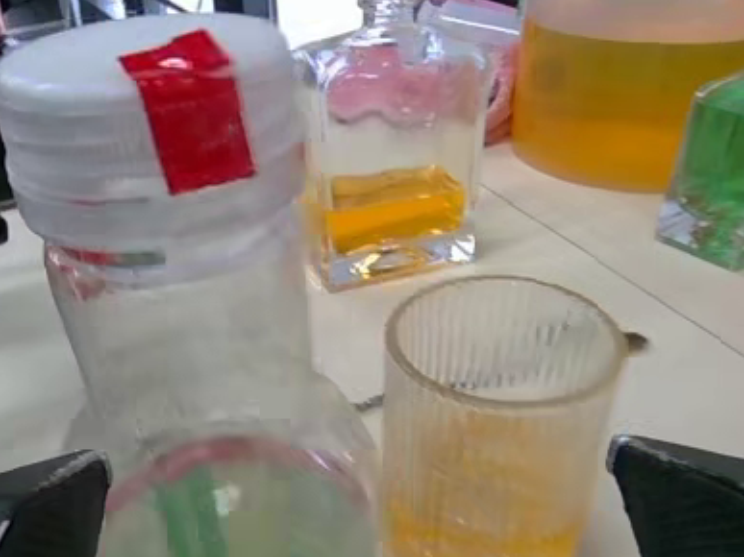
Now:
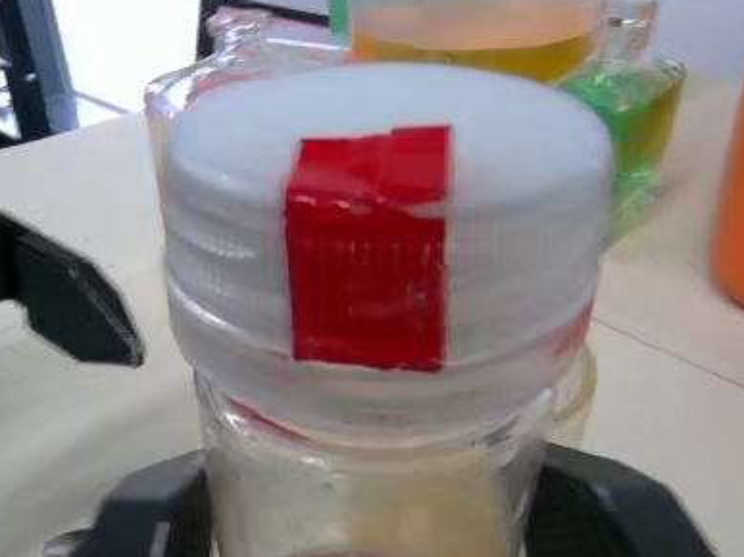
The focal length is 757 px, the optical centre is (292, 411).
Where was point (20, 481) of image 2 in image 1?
hidden
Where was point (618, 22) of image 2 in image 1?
out of view
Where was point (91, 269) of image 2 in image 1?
hidden
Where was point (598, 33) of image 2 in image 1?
out of view
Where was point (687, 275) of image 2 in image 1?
out of view
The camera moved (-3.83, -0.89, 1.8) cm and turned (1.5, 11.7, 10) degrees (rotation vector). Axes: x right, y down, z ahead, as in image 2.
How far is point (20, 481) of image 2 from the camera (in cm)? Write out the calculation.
Same point in image 1: hidden, so can't triangulate
Depth ~ 31.0 cm
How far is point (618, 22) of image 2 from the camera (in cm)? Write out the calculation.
Same point in image 1: out of view, so can't triangulate
Depth ~ 39.9 cm
